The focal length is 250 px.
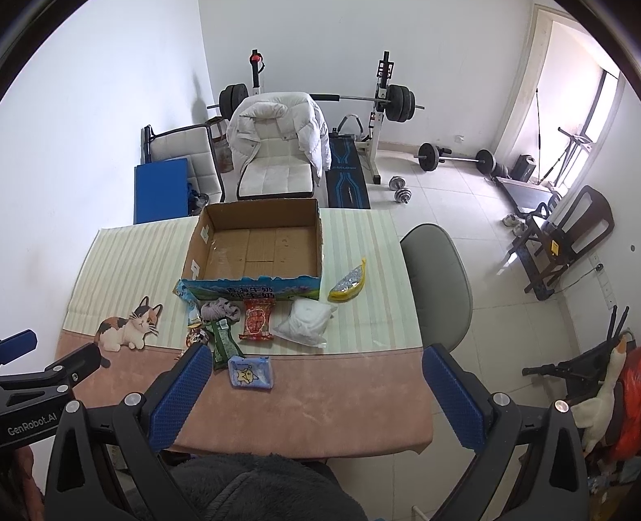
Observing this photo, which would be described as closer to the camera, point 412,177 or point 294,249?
point 294,249

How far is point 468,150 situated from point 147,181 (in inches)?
119.43

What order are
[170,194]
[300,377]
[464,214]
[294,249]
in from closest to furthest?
[300,377]
[294,249]
[170,194]
[464,214]

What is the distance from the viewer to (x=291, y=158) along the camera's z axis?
1535 millimetres

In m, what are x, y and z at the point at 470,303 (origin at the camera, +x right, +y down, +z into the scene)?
(0.345, 0.095, 0.501)

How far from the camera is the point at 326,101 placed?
1.931 meters

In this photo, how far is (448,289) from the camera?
56.4 centimetres

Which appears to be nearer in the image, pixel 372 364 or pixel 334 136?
pixel 372 364

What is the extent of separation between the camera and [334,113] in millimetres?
2028

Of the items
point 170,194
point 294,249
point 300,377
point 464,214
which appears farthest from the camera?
point 464,214

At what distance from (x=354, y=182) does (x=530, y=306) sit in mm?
1705

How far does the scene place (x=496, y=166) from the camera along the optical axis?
88.29 inches

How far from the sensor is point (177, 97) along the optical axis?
1.288 m

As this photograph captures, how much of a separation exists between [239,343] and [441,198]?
2085mm

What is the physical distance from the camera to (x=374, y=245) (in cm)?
75.1

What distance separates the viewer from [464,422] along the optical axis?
0.233 feet

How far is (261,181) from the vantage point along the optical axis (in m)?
1.400

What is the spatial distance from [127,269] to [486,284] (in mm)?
2050

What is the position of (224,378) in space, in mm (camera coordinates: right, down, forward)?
(-222, 271, 508)

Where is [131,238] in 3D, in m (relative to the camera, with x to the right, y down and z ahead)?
(-0.702, -0.092, 0.746)

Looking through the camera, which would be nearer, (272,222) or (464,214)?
(272,222)

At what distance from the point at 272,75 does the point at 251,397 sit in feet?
7.545

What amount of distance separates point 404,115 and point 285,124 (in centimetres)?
94.9
